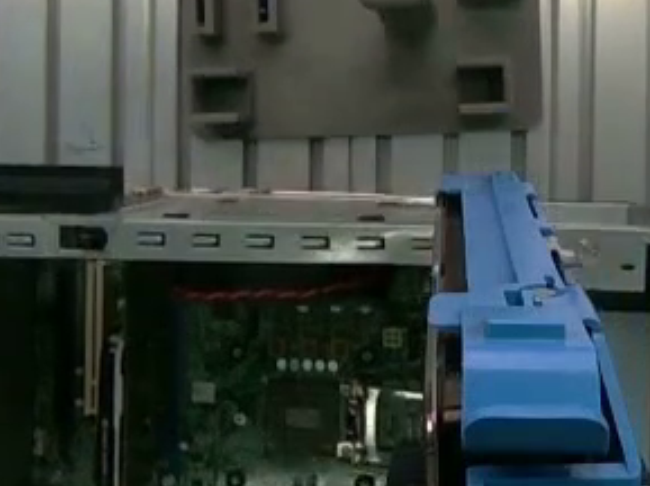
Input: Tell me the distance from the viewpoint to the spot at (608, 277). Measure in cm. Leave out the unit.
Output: 34.8
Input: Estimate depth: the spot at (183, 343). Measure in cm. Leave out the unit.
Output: 54.0
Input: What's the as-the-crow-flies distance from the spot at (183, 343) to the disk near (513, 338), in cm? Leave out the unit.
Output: 43.0
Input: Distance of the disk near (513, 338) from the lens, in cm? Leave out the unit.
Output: 12.6
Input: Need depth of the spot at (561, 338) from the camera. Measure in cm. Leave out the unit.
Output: 12.5
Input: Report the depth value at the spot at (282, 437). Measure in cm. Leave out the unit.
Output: 53.6
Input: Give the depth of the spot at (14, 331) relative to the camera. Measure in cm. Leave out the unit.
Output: 52.1
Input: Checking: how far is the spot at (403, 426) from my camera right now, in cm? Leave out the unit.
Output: 51.2
